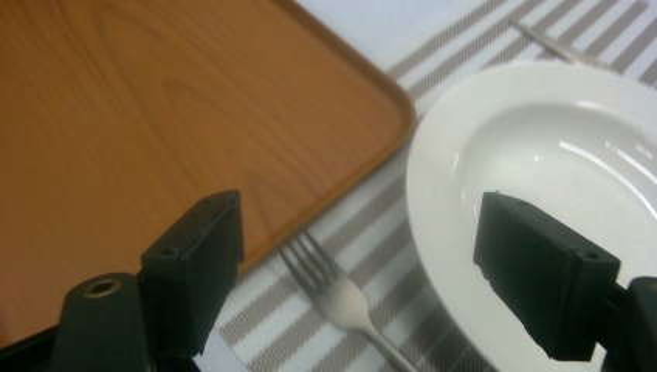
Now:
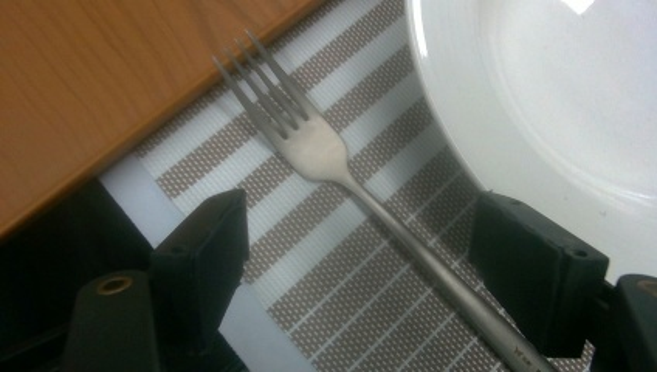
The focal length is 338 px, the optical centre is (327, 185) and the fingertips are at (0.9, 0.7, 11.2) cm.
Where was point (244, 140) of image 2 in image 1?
[288, 295]
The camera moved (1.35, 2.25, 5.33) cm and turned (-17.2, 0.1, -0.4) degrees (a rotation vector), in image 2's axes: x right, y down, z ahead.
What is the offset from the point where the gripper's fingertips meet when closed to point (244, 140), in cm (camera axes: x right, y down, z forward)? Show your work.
Match in image 1: (288, 295)
Lens distortion: small
With the camera's turn undone = (288, 295) rotated by (17.2, -0.1, 0.4) degrees = (289, 190)
Shift in y = 190 - 140 = 50 px
Pixels from centre = 190 - 185 = 5 px
Depth = (focal length · move down - pixels from centre · move ahead) / shift = (338 · 2.25 - 5 · 5.33) / 50 = (760.5 - 26.65) / 50 = 733.85 / 50 = 14.7 cm
Right of the camera = (x - centre x) · depth / focal length = (244 - 327) · 14.7 / 338 = -3.6 cm
Down from the camera = (y - centre y) · depth / focal length = (140 - 185) · 14.7 / 338 = -2.0 cm
Offset = (right, down, depth) - fingertips = (-3.6, -2.0, 14.7) - (0.9, 0.7, 11.2) = (-4.5, -2.7, 3.5) cm
Is that point where the fingertips would close? no
